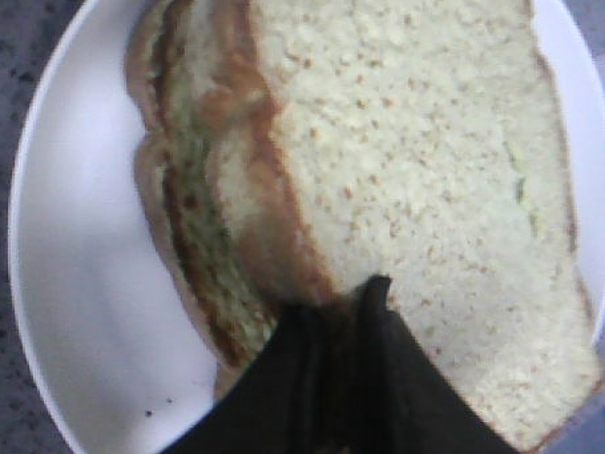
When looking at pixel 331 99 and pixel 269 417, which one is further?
pixel 331 99

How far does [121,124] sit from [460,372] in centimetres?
9.7

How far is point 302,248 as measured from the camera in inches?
4.50

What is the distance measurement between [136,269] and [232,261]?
39mm

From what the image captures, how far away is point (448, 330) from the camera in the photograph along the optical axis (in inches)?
5.21

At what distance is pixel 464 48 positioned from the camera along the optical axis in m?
0.134

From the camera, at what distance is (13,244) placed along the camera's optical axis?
0.443 feet

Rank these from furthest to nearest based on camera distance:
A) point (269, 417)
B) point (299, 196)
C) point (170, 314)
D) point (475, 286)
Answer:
point (170, 314) → point (475, 286) → point (299, 196) → point (269, 417)

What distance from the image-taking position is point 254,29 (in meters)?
0.113

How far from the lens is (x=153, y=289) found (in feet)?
0.543

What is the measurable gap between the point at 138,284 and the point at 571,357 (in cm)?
10.3

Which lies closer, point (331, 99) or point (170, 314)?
point (331, 99)

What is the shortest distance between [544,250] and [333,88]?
0.063m

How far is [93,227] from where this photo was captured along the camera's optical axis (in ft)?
0.520

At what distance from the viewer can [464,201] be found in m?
0.135

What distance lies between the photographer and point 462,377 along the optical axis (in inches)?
5.26

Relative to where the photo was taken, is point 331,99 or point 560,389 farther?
point 560,389

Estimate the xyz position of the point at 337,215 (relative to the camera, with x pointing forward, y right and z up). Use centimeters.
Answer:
(12.0, 0.6, 0.2)

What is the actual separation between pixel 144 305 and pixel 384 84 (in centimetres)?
8.2

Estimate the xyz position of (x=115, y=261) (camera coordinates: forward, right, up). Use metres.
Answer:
(0.161, -0.045, -0.008)

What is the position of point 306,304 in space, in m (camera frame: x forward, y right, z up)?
(0.117, 0.001, -0.014)

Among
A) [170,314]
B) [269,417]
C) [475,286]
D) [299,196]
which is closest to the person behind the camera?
[269,417]
